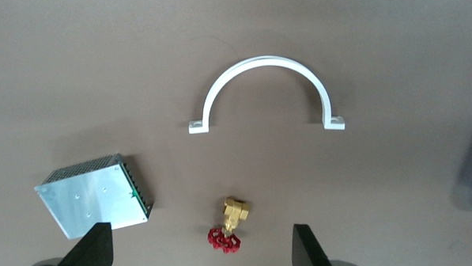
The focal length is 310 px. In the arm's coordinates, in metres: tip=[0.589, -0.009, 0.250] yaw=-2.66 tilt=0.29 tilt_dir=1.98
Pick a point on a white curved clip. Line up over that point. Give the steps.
White curved clip: at (334, 123)
Where the gripper would land: (216, 101)
Offset right in the picture: about 0.151 m
Offset up in the picture: about -0.027 m
Picture right, in the arm's axes = (cos(yaw), sin(yaw)) = (cos(-2.66), sin(-2.66)) = (-0.886, -0.463)
Picture up, in the arm's axes = (-sin(yaw), cos(yaw)) = (0.463, -0.886)
Move = offset right * picture right + offset up * picture up = 0.151 * (-0.886, -0.463) + (-0.027) * (0.463, -0.886) = (-0.146, -0.046) m
New position = tip + move = (0.589, -0.009) + (-0.146, -0.046) = (0.443, -0.055) m
Distance to move = sqrt((-0.146)^2 + (-0.046)^2) = 0.153 m
Lined up to begin with (within 0.02 m)? 0.153 >= 0.02, so no
